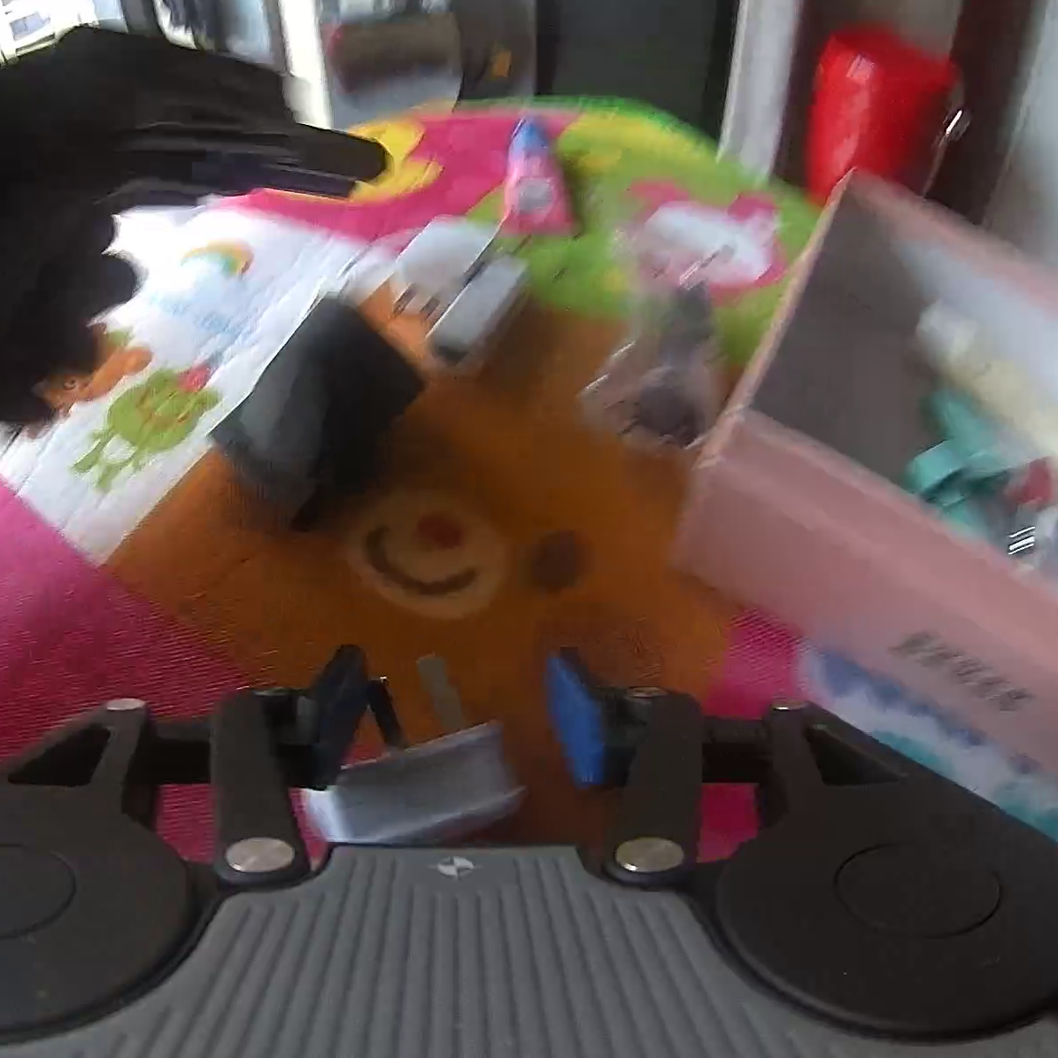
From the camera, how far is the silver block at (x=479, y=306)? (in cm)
23.3 cm.
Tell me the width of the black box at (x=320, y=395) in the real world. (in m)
0.069 m.
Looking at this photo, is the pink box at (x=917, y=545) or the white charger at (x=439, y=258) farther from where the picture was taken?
The white charger.
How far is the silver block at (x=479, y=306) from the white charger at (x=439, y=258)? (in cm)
6.1 cm.
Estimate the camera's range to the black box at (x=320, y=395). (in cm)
21.1 cm.
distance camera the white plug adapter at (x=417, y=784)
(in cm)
12.3 cm.
